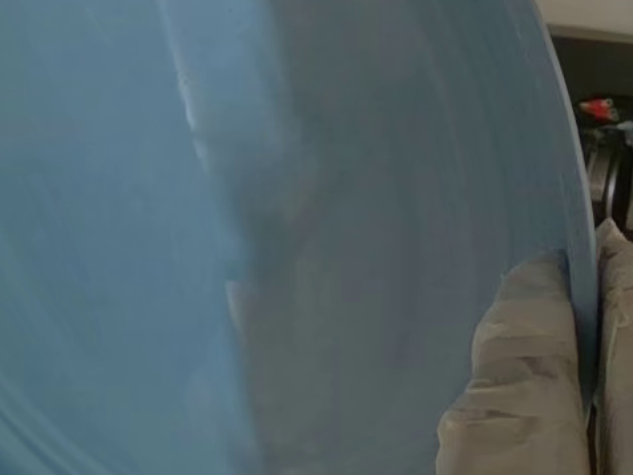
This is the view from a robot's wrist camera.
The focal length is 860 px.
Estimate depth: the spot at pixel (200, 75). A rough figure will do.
19 centimeters
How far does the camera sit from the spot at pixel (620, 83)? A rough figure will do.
78 centimeters
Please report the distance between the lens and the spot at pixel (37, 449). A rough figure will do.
23 centimeters
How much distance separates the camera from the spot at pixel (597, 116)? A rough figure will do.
80 centimeters
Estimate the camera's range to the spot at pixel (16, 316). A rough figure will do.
23 centimeters
